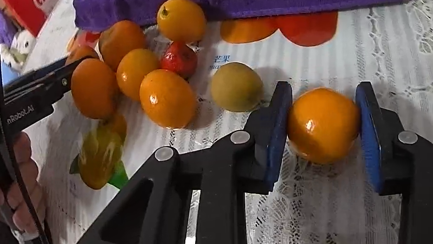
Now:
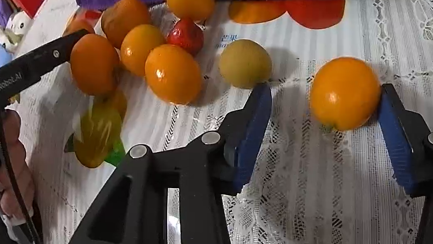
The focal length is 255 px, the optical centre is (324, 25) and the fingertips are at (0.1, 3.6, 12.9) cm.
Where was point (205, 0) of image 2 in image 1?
[196, 21]
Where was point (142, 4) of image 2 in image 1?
[137, 26]
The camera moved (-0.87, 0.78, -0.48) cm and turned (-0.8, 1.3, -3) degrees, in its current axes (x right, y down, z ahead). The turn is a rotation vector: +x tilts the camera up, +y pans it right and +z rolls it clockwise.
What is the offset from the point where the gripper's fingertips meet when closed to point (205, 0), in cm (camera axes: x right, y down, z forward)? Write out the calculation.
Same point in image 1: (196, 21)
Lens distortion: too large to triangulate
Depth ≈ 15.4 cm
Right of the camera ≈ -7.8 cm
Down from the camera ≈ -1.6 cm
From the fingertips = (right, down, depth) − fingertips = (-7.8, -1.6, 15.4) − (0.1, 3.6, 12.9) = (-7.9, -5.2, 2.5) cm
Is that point where the fingertips would close? no
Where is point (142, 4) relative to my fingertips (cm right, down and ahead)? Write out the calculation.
Same point in image 1: (137, 26)
Lens distortion: too large to triangulate
Depth ≈ 15.8 cm
Right of the camera ≈ -13.9 cm
Down from the camera ≈ -1.6 cm
From the fingertips = (right, down, depth) − fingertips = (-13.9, -1.6, 15.8) − (0.1, 3.6, 12.9) = (-14.0, -5.2, 2.9) cm
Is that point where the fingertips would close? no
